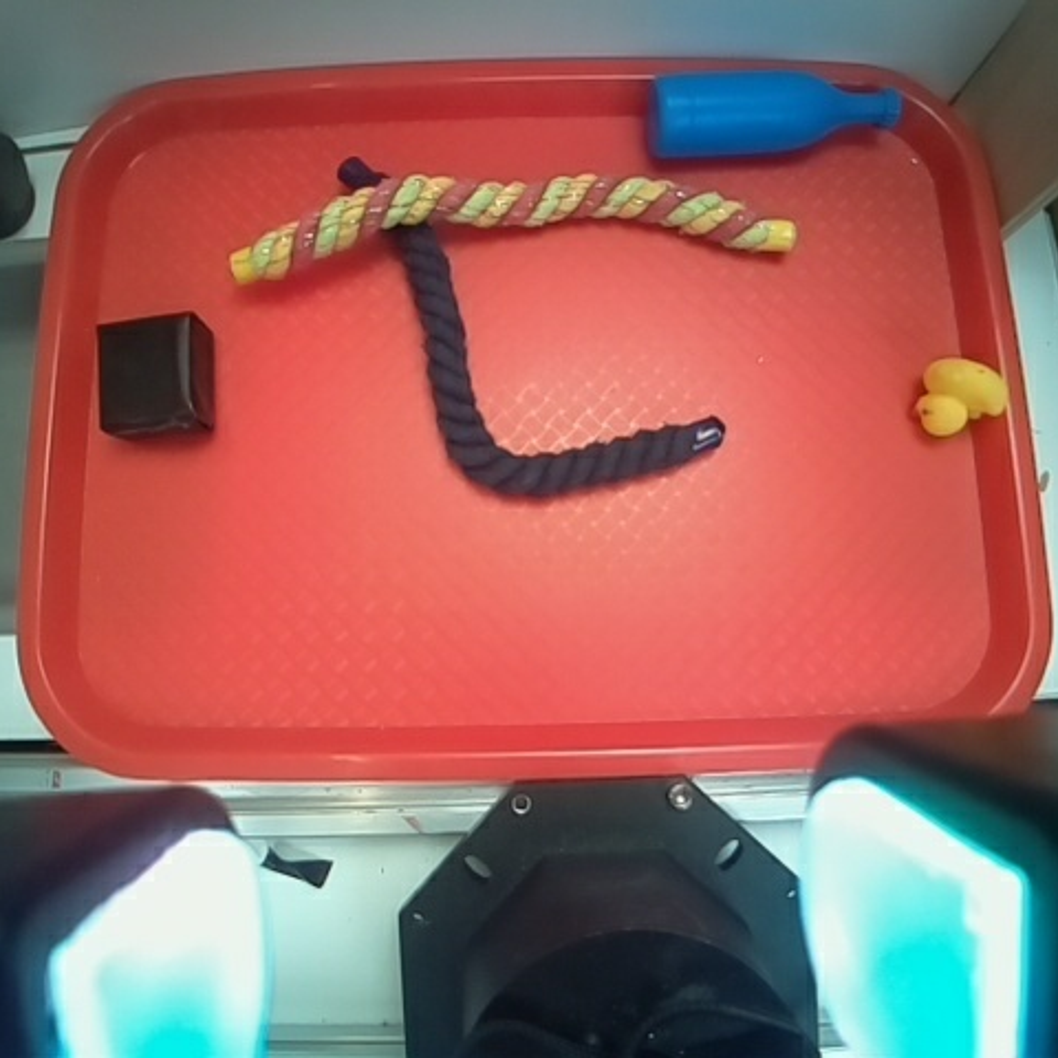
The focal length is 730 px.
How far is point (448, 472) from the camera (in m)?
0.30
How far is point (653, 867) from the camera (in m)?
0.25
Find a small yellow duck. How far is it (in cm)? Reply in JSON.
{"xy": [959, 395], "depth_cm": 29.4}
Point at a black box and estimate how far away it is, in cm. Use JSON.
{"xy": [155, 373], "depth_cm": 27.9}
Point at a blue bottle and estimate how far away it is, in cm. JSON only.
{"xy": [765, 115], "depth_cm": 29.7}
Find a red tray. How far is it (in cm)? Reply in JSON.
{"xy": [534, 616], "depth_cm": 29.2}
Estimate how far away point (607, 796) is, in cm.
27.1
